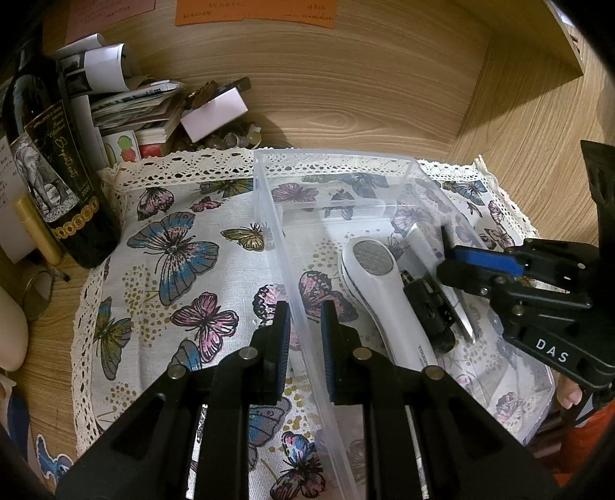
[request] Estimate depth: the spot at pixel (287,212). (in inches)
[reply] 9.2
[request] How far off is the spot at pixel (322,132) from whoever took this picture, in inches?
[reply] 13.6
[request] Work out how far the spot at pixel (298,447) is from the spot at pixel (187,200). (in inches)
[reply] 9.4
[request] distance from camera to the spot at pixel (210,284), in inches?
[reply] 6.9
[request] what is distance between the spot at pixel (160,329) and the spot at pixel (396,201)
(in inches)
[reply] 10.4
